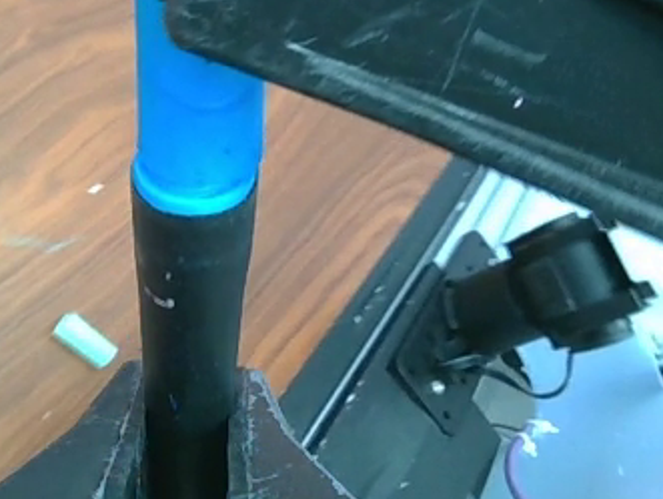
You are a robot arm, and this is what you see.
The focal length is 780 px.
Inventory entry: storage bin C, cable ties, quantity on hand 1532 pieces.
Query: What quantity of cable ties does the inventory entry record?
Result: 1532 pieces
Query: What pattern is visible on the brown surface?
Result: The brown surface displays a streaked wood-grain pattern.
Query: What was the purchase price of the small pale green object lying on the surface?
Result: The photo does not show its purchase price, so it cannot be determined.
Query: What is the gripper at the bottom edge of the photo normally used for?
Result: It is normally used for grasping and holding objects.
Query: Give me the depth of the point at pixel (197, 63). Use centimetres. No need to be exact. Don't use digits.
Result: Eight centimetres
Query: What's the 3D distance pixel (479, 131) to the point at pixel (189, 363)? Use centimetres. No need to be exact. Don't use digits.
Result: Five centimetres
